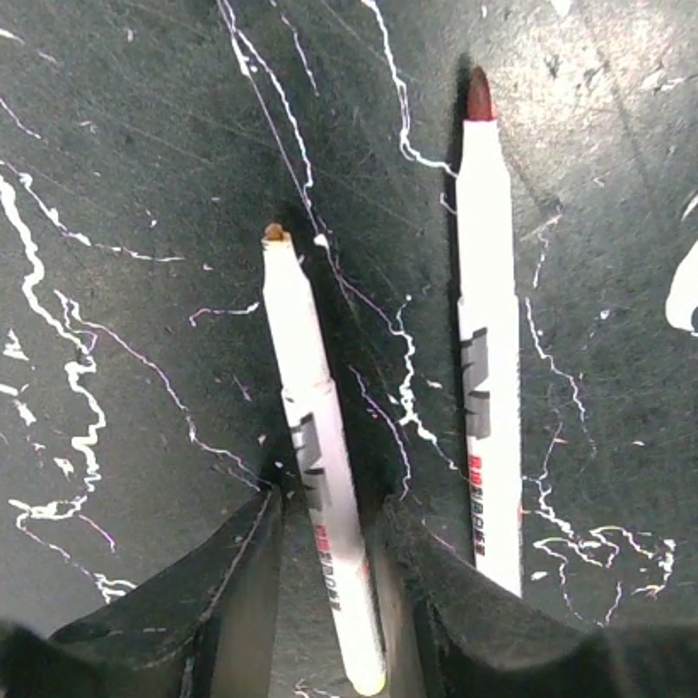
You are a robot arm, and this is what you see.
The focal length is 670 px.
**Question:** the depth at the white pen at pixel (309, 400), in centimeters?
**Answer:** 12.4 centimeters

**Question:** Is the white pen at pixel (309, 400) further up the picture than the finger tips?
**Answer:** yes

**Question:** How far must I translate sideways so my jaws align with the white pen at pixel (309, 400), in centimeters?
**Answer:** left: 0.3 centimeters

